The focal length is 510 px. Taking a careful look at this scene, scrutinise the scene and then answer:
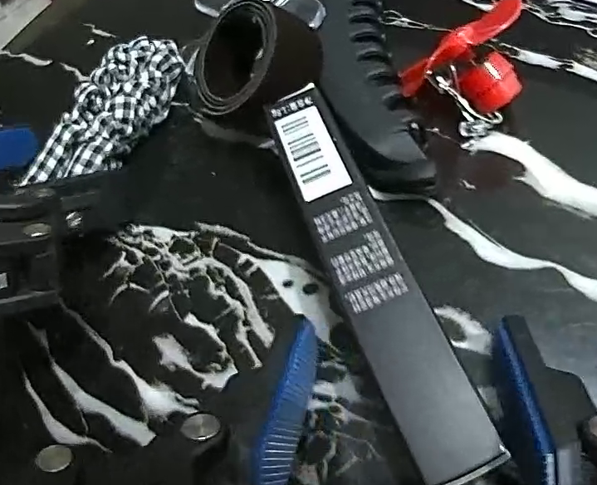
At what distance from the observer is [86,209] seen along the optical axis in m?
0.16

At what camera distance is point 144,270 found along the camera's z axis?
16.8 cm

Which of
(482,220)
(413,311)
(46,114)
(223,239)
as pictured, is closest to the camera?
(413,311)

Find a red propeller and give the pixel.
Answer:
(473,58)

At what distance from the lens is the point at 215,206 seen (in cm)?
17.4

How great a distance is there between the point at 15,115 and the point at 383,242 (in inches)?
9.13

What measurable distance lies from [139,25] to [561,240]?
0.24 meters

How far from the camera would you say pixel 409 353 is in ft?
0.34

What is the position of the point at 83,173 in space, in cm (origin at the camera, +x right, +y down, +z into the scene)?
(-7.9, -2.3, 17.3)

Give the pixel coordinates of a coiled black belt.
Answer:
[257, 62]

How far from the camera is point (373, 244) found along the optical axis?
0.388ft

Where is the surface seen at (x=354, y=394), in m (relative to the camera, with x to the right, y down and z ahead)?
(0.013, 0.040, 0.129)

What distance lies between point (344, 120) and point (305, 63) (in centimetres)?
2.4

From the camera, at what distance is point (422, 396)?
0.10 metres

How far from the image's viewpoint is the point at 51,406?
0.15 m

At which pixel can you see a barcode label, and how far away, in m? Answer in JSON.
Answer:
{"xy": [310, 153], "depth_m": 0.139}

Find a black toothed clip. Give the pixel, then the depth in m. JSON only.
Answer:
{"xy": [374, 66], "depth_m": 0.167}

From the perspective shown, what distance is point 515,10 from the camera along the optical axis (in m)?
0.13

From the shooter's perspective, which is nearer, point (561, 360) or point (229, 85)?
point (561, 360)

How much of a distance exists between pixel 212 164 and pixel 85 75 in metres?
0.12

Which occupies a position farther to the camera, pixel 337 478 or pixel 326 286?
pixel 326 286
